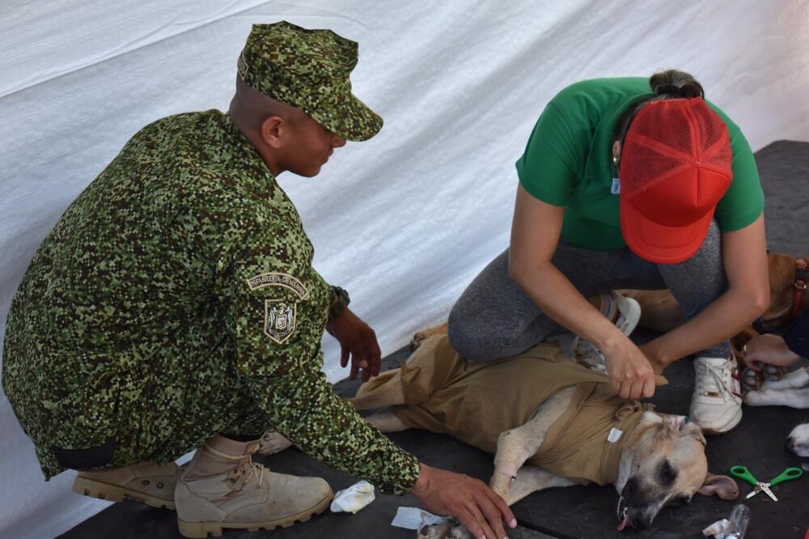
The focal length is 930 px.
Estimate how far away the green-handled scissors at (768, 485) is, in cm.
264.1
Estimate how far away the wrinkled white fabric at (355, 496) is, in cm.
268.9
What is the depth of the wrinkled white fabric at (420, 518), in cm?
261.5
